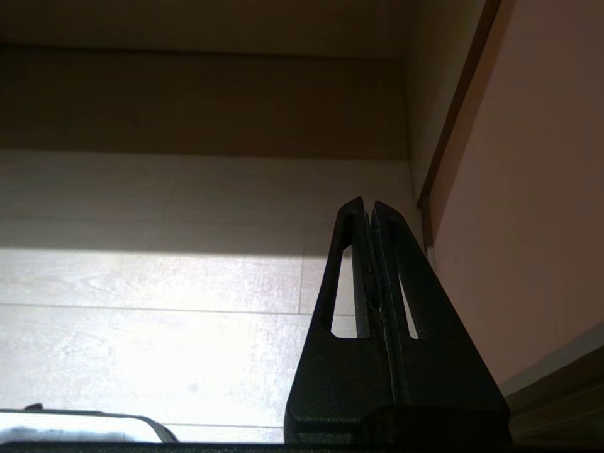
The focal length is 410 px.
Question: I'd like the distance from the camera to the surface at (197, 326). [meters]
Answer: Close to 0.778 m.

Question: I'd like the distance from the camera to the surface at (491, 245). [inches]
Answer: 19.6 in.

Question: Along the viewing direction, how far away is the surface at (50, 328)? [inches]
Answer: Around 31.2 in.

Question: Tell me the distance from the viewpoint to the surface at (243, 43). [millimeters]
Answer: It's 1147 mm away.

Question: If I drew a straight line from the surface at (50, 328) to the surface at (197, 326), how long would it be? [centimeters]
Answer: I get 27.2 cm.

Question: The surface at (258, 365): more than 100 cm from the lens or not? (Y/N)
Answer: N.

